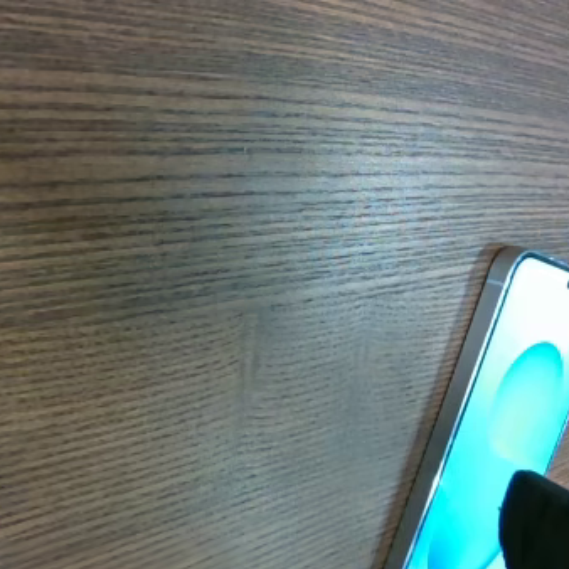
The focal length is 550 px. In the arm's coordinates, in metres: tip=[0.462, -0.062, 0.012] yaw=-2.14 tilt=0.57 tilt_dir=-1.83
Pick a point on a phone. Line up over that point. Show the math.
Phone: at (544, 303)
Where the gripper would land: (171, 425)
Error right in the picture ~ 0.127 m
Error up in the picture ~ 0.011 m
Picture right, in the arm's axes = (cos(yaw), sin(yaw)) = (cos(-2.14), sin(-2.14)) = (-0.539, -0.842)
Picture up, in the arm's axes = (-sin(yaw), cos(yaw)) = (0.842, -0.539)
Move = error right * picture right + error up * picture up = 0.127 * (-0.539, -0.842) + 0.011 * (0.842, -0.539) = (-0.059, -0.113) m
Target = tip + move = (0.462, -0.062) + (-0.059, -0.113) = (0.403, -0.175) m
Distance to move = sqrt((-0.059)**2 + (-0.113)**2) = 0.127 m
Lined up already (within 0.02 m)? 0.127 >= 0.02, so no
